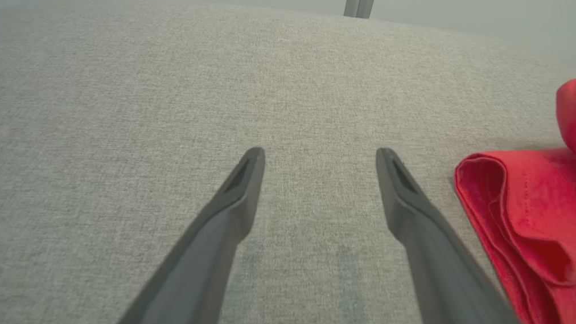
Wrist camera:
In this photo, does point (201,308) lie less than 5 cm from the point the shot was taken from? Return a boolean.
false

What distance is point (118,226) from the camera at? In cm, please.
14.9 cm

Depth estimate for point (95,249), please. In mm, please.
142 mm

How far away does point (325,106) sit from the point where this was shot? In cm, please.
21.3 cm

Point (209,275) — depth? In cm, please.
7.2 cm

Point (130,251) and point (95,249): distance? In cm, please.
1.7 cm

